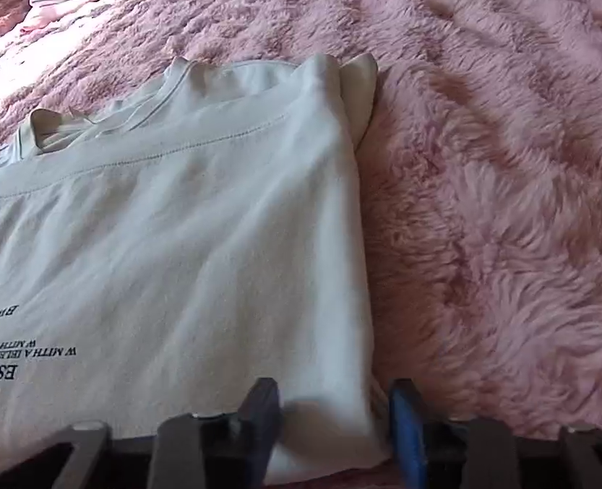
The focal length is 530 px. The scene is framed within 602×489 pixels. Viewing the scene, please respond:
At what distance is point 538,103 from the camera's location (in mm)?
266

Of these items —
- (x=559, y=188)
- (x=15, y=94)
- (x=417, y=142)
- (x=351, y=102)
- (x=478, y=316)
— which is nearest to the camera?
(x=478, y=316)

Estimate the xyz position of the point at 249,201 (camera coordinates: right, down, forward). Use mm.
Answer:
(-23, -19, 247)

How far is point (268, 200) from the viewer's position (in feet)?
0.79

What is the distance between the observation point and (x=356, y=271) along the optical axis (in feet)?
0.62

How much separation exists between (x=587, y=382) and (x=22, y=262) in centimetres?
27.1

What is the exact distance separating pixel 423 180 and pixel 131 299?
0.14m

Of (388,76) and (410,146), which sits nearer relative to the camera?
(410,146)

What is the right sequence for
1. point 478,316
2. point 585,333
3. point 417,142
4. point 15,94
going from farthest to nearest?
point 15,94 > point 417,142 > point 478,316 > point 585,333

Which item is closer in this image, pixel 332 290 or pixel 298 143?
pixel 332 290

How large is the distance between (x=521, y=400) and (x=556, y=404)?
0.036 ft

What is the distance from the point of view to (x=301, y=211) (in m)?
0.23

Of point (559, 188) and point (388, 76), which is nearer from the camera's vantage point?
point (559, 188)

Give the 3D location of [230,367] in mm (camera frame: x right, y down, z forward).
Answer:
(-21, 36, 158)

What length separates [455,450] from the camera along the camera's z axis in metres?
0.09

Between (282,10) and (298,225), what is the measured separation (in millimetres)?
395

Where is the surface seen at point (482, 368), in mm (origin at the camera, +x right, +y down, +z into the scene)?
(56, 39, 159)

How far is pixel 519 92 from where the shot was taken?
280mm

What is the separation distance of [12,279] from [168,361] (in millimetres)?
133

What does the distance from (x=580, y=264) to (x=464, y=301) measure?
0.05 meters

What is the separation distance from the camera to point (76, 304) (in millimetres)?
205

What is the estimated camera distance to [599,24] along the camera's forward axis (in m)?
0.32

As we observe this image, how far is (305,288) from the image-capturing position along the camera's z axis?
19.0 cm
